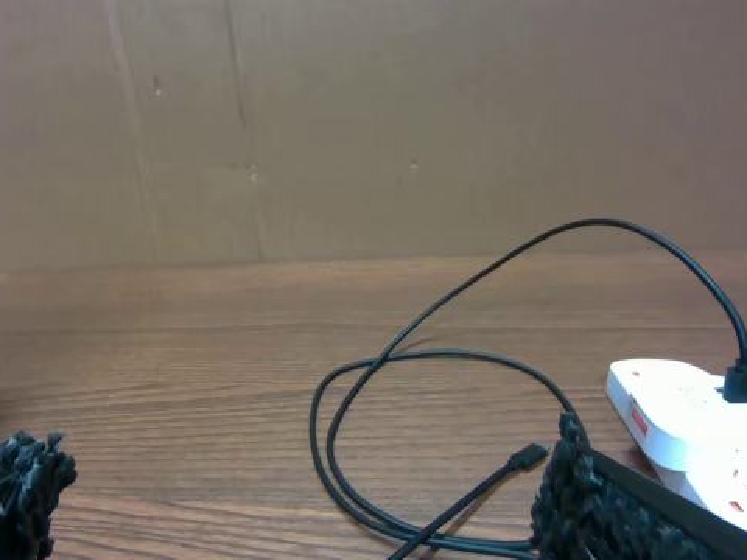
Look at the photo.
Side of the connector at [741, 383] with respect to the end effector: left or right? right
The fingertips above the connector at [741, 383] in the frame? no
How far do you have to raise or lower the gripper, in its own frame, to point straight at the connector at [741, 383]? 8.8 cm down
